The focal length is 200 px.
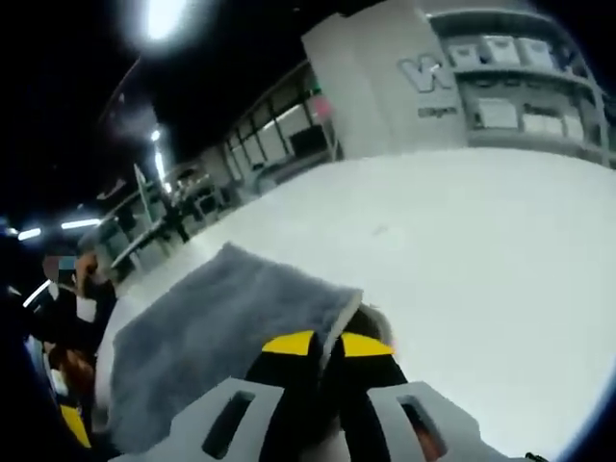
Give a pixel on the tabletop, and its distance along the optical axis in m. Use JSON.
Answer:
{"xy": [462, 278], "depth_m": 0.141}

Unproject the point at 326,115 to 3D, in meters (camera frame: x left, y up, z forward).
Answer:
(-0.068, 1.616, 2.285)

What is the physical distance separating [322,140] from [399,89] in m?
1.523

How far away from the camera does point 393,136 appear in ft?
6.994

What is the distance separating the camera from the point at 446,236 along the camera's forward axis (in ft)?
0.646

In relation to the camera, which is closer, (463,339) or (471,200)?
(463,339)

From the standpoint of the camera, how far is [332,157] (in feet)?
8.453

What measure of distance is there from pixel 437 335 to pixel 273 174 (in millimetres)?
2252

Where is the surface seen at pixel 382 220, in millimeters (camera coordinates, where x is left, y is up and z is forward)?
(-87, 28, 281)

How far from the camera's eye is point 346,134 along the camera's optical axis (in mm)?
2389

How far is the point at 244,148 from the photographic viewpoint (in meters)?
4.909

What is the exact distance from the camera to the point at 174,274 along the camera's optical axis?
40.8 centimetres

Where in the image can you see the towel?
[212, 337]

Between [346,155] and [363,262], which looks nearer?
[363,262]

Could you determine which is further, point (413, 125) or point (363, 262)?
point (413, 125)

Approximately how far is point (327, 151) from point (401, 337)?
2733 millimetres

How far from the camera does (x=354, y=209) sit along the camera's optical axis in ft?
1.163

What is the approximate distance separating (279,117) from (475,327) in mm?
4530

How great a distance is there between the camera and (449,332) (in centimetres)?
10.9
